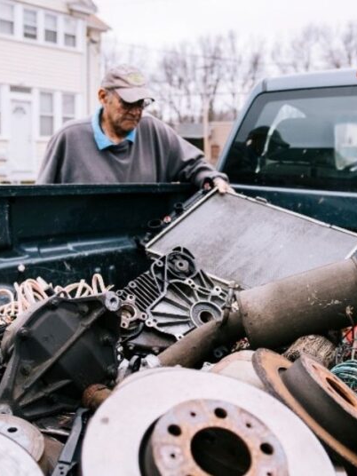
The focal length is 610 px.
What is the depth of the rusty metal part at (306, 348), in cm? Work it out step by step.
Edge pixels: (284, 351), (335, 359)
Actual size ~ 18.7 cm
Apparent size = sqrt((335 - 284)**2 + (359 - 351)**2) = 52 px
Depth = focal length * actual size / apparent size = 610 * 18.7 / 52 = 219.4 cm
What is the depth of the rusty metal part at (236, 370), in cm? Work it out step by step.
Edge pixels: (208, 368), (265, 388)
Actual size ~ 17.9 cm
Apparent size = sqrt((265 - 208)**2 + (388 - 368)**2) = 60 px
Depth = focal length * actual size / apparent size = 610 * 17.9 / 60 = 182.0 cm
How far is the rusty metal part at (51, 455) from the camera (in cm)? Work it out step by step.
Edge pixels: (53, 437), (47, 475)
Actual size ~ 10.0 cm
Apparent size = sqrt((53 - 47)**2 + (475 - 437)**2) = 38 px
Depth = focal length * actual size / apparent size = 610 * 10.0 / 38 = 160.5 cm
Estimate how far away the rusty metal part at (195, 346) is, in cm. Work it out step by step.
Edge pixels: (165, 366), (236, 319)
Actual size ~ 30.5 cm
Apparent size = sqrt((236 - 165)**2 + (366 - 319)**2) = 85 px
Depth = focal length * actual size / apparent size = 610 * 30.5 / 85 = 218.9 cm
